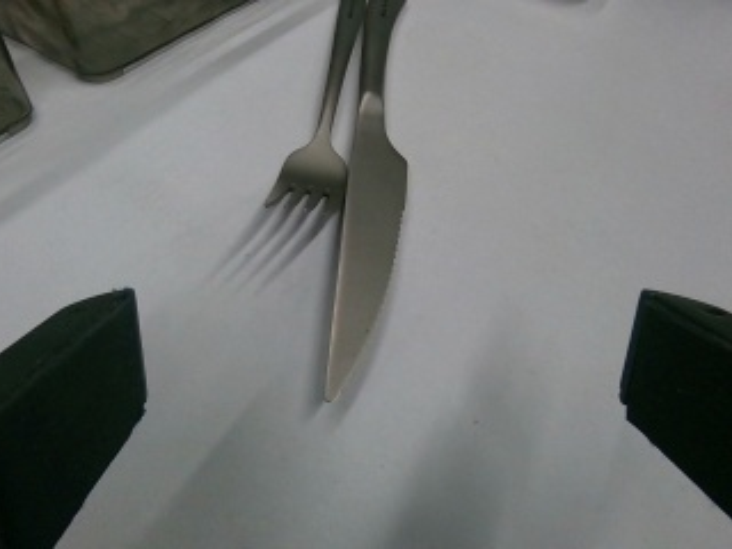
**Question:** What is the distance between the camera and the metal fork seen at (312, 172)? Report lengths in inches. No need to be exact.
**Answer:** 7 in

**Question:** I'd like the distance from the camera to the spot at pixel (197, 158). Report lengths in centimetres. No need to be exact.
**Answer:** 17 cm

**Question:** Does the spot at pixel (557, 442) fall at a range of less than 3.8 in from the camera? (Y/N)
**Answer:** N

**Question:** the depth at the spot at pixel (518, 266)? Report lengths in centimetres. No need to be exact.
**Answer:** 17 cm

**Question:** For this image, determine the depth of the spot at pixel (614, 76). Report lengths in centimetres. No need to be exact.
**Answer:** 25 cm

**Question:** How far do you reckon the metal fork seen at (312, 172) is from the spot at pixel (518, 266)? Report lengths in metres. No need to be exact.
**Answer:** 0.08 m

